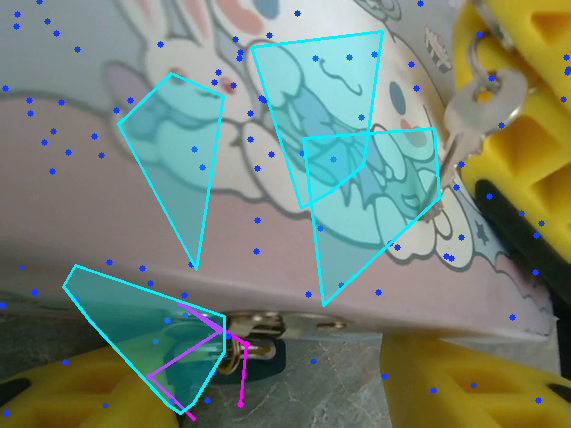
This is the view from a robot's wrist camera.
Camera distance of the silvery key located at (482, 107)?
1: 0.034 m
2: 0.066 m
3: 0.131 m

2

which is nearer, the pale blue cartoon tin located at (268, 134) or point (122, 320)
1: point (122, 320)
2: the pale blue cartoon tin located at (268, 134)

2

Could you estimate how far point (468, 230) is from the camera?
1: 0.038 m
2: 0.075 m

2

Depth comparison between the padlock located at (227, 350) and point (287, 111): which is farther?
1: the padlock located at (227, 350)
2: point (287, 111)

1

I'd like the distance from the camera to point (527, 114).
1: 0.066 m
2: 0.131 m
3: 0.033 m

1

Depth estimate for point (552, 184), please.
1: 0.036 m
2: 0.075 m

2

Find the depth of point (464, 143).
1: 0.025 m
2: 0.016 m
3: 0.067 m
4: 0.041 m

3

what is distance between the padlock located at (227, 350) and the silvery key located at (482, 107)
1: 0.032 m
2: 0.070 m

2

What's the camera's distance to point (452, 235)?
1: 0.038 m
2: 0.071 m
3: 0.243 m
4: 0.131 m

2

